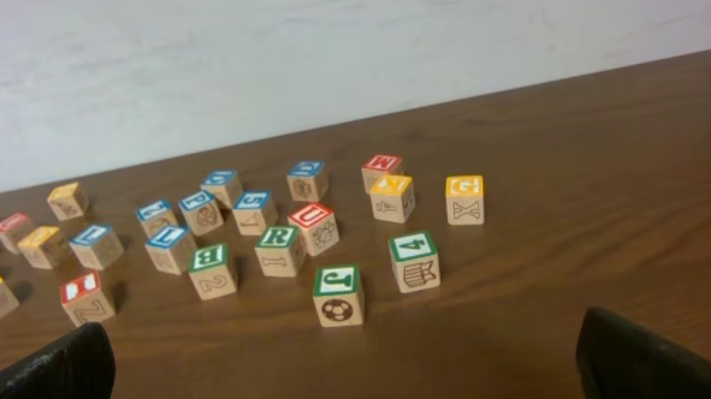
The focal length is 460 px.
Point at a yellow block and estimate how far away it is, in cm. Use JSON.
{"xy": [462, 186], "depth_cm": 38.5}
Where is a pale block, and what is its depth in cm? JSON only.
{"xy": [279, 251], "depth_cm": 36.2}
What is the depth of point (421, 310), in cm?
32.0
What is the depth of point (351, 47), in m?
0.58
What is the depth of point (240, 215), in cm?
42.5
